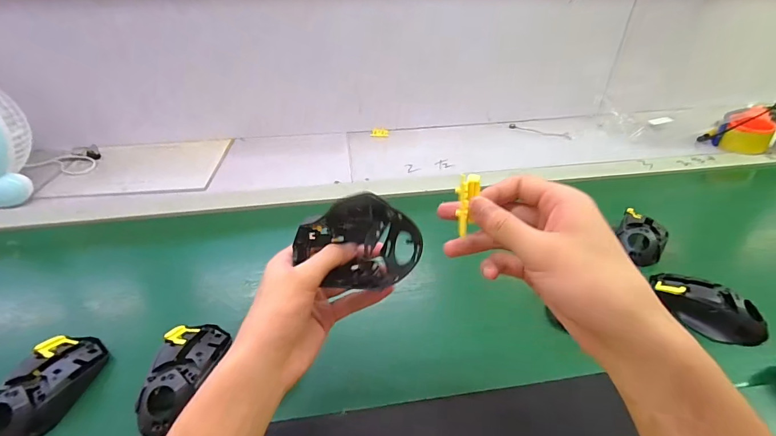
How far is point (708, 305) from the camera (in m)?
0.43
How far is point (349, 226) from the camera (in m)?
0.31
